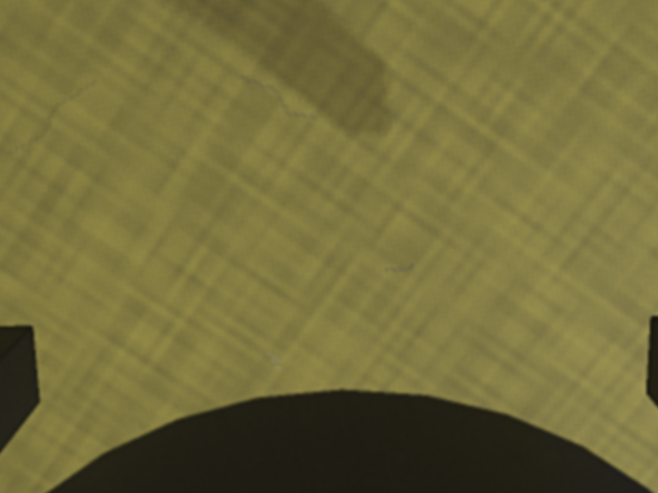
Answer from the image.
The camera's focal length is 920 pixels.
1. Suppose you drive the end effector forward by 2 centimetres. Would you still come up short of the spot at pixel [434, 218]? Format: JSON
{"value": true}
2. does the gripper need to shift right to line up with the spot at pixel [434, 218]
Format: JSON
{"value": true}
